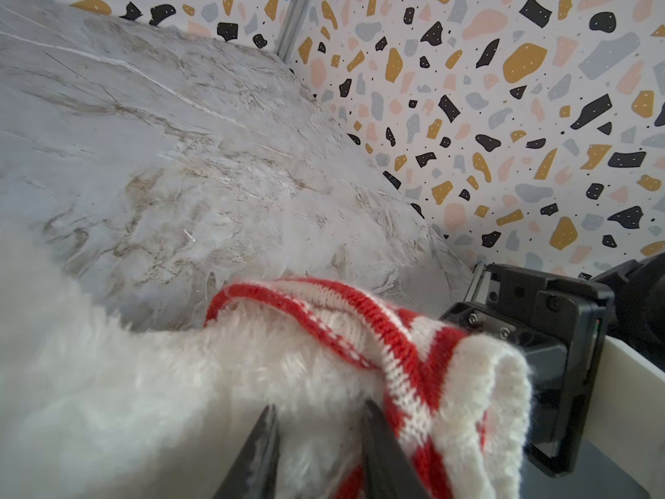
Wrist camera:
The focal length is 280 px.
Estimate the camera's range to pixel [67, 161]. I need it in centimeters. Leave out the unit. 27.0
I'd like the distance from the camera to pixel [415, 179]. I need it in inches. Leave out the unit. 28.4
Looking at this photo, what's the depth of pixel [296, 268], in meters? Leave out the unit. 0.356
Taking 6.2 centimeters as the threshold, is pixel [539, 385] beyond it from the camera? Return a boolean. True
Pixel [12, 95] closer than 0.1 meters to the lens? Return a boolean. False
